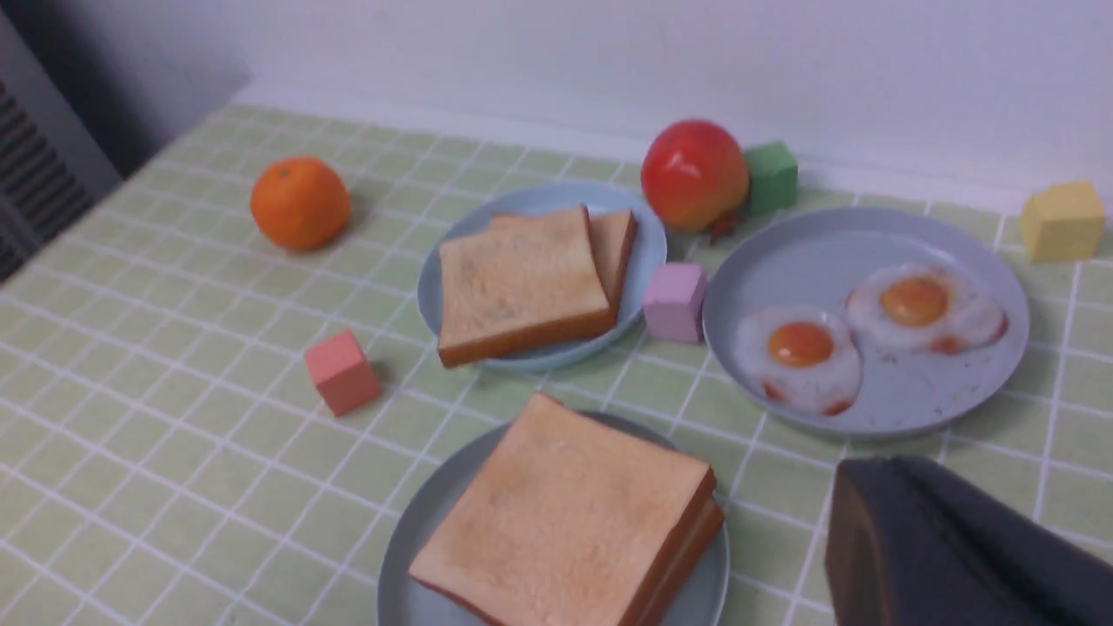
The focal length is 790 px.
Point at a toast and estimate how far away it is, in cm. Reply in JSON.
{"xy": [527, 303], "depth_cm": 52.7}
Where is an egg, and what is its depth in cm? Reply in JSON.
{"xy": [797, 355], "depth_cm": 48.5}
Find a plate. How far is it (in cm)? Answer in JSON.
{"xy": [802, 262], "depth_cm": 54.6}
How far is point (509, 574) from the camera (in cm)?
38.6
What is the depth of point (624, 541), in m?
0.378
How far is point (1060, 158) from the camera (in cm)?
53.2
